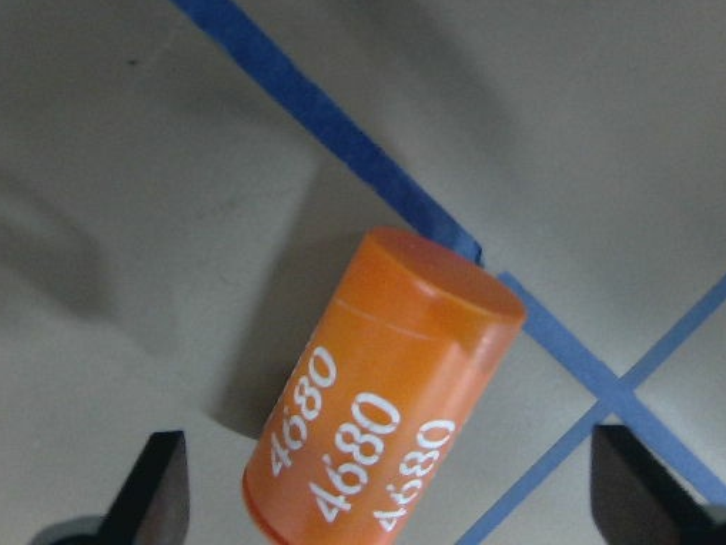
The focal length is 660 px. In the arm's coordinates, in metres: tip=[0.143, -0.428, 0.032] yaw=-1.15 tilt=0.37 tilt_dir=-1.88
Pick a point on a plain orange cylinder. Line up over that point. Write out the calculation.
Plain orange cylinder: pixel (418, 327)
Spot straight below the gripper: (380, 436)
Error right in the image ≈ 0.011 m
Error up in the image ≈ 0.027 m
Image right, in the arm's axes = (cos(yaw), sin(yaw)) = (cos(-1.15), sin(-1.15)) = (0.408, -0.913)
Image up, in the arm's axes = (-sin(yaw), cos(yaw)) = (0.913, 0.408)
Move = error right * image right + error up * image up = 0.011 * (0.408, -0.913) + 0.027 * (0.913, 0.408) = (0.029, 0.001) m
Goal = tip + move = (0.143, -0.428) + (0.029, 0.001) = (0.172, -0.427) m
Distance to move = sqrt(0.029^2 + 0.001^2) = 0.029 m
Already lined up (within 0.02 m)? 0.029 >= 0.02, so no
